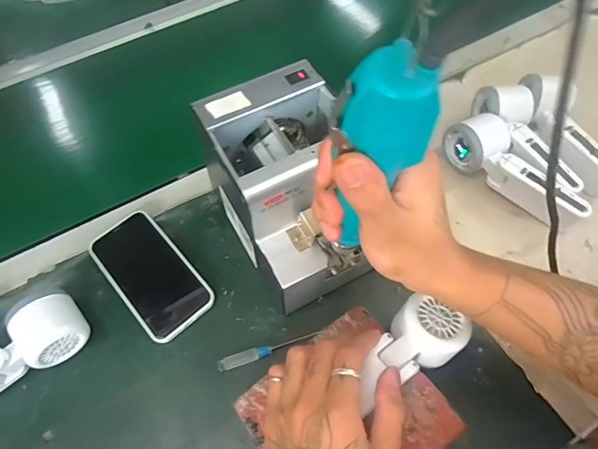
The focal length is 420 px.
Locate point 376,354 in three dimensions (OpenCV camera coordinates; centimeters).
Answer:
(6.5, 11.0, 35.2)

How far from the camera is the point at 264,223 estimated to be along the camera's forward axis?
381mm

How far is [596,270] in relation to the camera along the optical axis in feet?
1.460

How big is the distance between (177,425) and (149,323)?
0.329 feet

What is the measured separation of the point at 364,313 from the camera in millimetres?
387

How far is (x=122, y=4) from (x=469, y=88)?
0.634m

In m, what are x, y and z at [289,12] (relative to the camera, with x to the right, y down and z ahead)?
(-0.017, -0.362, 0.711)

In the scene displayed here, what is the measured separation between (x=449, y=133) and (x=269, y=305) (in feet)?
0.960

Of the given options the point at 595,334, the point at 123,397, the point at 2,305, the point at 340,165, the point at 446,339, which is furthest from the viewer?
the point at 2,305

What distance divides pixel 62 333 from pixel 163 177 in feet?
1.443

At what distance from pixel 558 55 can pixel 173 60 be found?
1.951 feet

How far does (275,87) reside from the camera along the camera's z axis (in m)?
0.386

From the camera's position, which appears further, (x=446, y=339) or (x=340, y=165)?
(x=446, y=339)

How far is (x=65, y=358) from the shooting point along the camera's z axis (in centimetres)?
38.7

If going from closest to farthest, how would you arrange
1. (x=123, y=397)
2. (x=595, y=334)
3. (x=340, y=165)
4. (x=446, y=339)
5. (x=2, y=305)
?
(x=340, y=165), (x=595, y=334), (x=446, y=339), (x=123, y=397), (x=2, y=305)

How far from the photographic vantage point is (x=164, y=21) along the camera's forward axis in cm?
68.2

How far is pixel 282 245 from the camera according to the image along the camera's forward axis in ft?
1.236

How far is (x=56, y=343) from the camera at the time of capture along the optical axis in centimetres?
37.7

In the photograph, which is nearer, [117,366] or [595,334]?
[595,334]

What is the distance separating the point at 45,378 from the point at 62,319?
0.212 ft

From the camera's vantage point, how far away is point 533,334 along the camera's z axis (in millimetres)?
293

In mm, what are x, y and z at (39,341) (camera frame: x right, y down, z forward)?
(-236, 106, 371)

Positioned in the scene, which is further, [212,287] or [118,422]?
[212,287]
